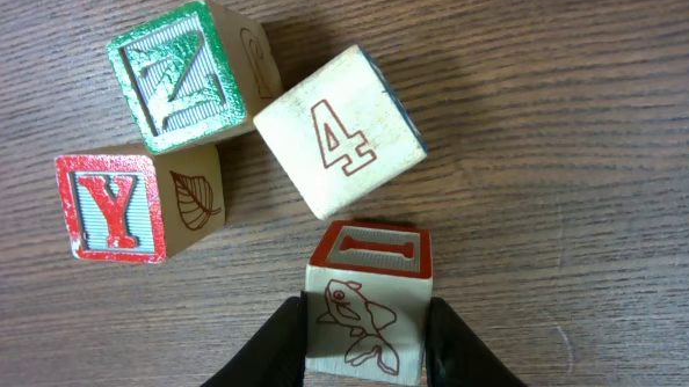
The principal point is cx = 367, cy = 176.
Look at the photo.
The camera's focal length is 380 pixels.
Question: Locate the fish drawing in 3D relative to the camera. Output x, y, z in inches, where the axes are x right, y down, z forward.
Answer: [-0.1, 1.3, 3.5]

